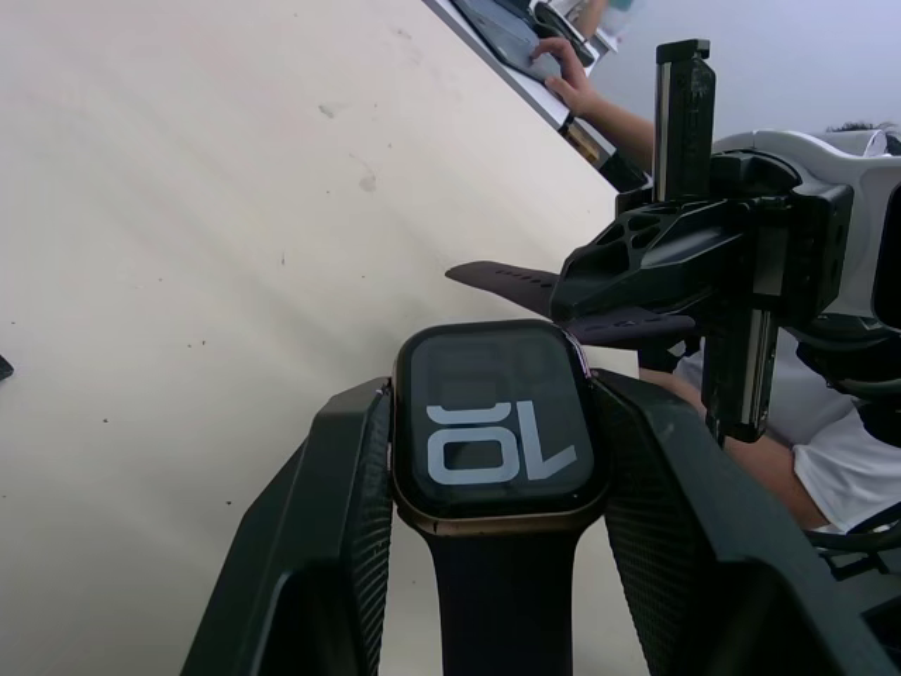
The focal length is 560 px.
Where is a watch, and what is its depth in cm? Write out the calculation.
Pixel: (499, 458)
Edge pixels: (394, 497), (603, 497)
Apparent size = 603 − 394 = 209 px
Real size ≈ 3.1 cm
Depth = focal length × real size ÷ apparent size = 560 × 3.1 ÷ 209 = 8.3 cm
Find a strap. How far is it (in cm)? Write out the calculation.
Pixel: (504, 587)
Edge pixels: (439, 604), (570, 604)
Apparent size = 570 − 439 = 131 px
Real size ≈ 2.0 cm
Depth = focal length × real size ÷ apparent size = 560 × 2.0 ÷ 131 = 8.5 cm
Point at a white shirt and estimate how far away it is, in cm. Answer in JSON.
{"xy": [846, 468], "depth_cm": 76.4}
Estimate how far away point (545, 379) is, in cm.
9.6
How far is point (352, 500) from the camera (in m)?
0.07
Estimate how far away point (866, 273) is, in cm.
14.3
